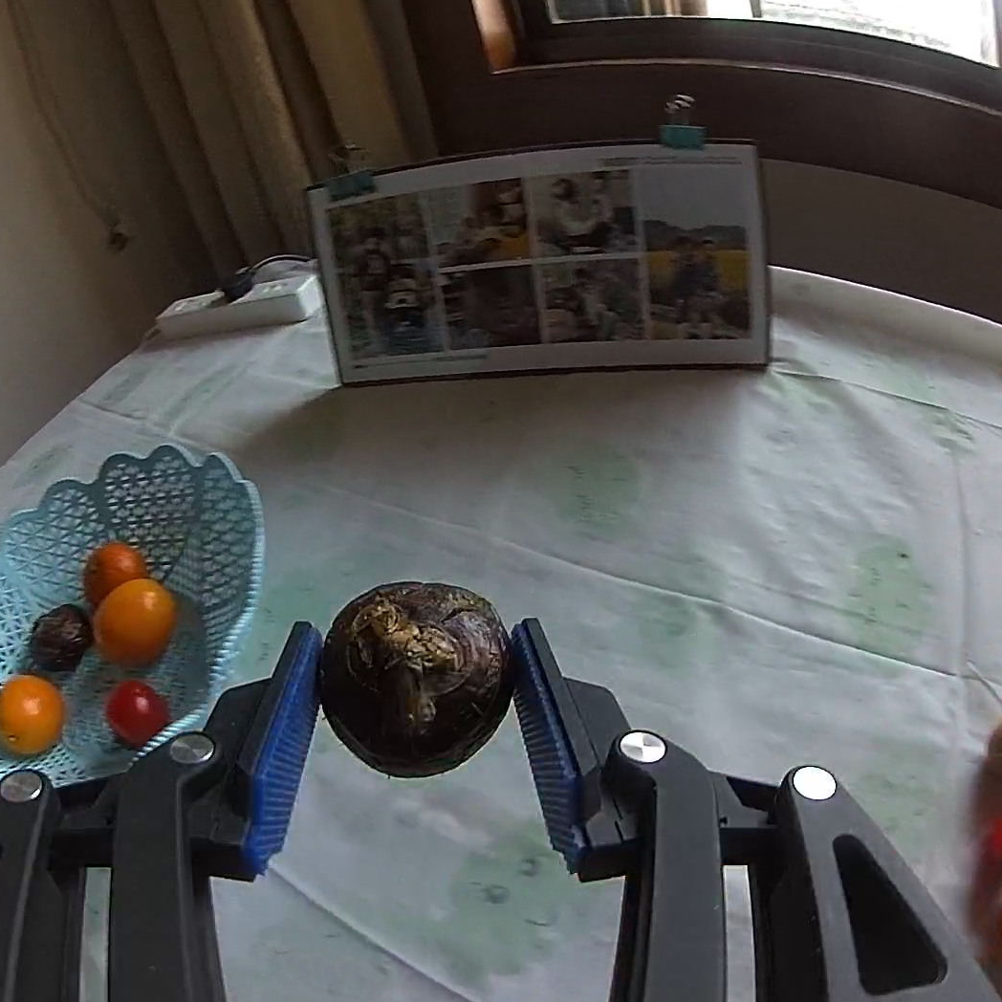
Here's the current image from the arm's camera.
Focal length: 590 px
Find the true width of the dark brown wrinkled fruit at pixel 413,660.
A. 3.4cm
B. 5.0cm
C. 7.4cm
A

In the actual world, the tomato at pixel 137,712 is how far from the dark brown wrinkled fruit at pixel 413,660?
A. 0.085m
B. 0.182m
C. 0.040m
B

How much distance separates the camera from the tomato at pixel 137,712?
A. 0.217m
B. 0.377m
A

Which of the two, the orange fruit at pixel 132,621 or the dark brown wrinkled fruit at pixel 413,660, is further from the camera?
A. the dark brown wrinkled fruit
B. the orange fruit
B

